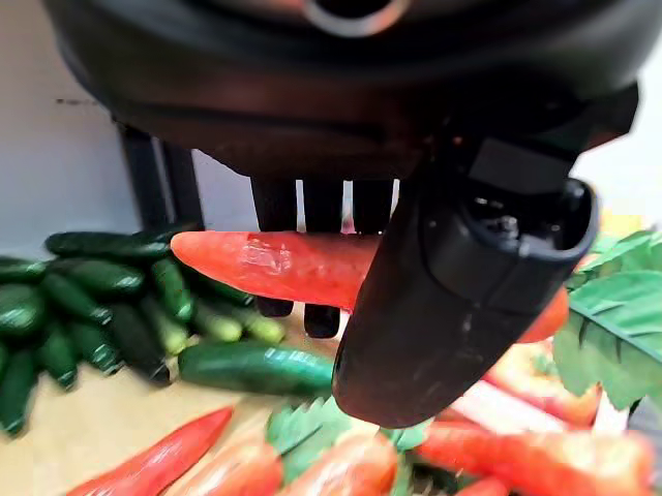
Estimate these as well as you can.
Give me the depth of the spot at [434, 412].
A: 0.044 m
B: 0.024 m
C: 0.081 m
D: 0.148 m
C
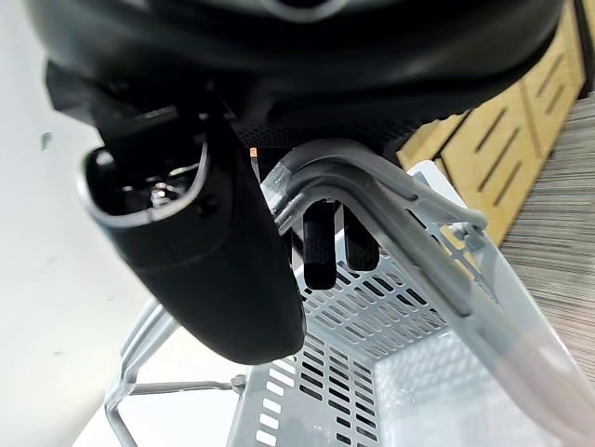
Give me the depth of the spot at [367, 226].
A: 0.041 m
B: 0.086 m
B
